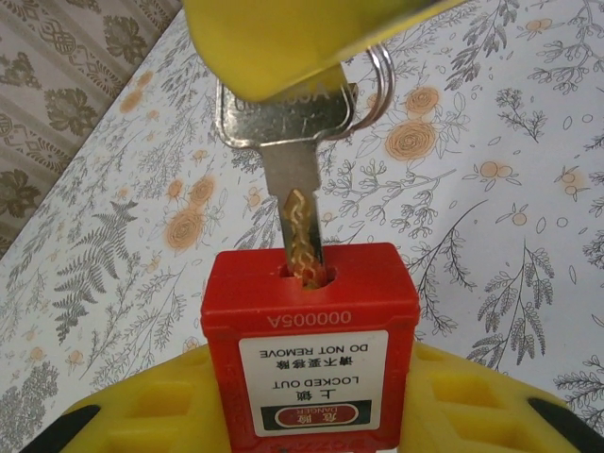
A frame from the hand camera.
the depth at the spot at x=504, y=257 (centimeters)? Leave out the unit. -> 22.6
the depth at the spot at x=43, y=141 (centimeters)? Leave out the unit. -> 50.8
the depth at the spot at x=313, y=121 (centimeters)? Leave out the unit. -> 6.2
